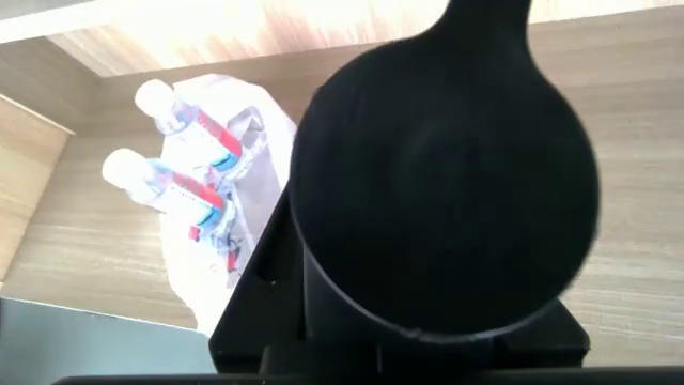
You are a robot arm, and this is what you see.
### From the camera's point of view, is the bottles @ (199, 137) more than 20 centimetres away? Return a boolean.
True

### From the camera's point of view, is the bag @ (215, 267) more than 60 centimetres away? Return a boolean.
False

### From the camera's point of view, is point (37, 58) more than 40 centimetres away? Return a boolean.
True

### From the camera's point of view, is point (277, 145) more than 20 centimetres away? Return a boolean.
True

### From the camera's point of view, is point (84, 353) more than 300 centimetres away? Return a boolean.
False

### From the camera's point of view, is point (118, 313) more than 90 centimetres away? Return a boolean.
False

